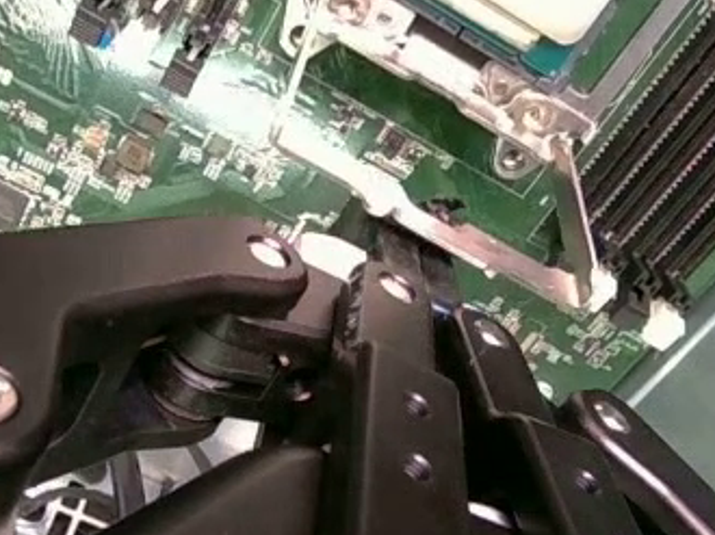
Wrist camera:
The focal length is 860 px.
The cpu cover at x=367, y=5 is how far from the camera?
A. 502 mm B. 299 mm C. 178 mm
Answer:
C. 178 mm
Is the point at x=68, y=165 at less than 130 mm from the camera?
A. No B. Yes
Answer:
A. No
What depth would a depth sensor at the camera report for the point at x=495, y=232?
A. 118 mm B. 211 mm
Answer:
B. 211 mm
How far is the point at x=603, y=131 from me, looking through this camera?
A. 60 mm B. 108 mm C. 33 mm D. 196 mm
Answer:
D. 196 mm
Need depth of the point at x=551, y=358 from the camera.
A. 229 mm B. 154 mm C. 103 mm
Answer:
A. 229 mm
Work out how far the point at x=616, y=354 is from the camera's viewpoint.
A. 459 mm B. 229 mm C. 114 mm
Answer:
B. 229 mm
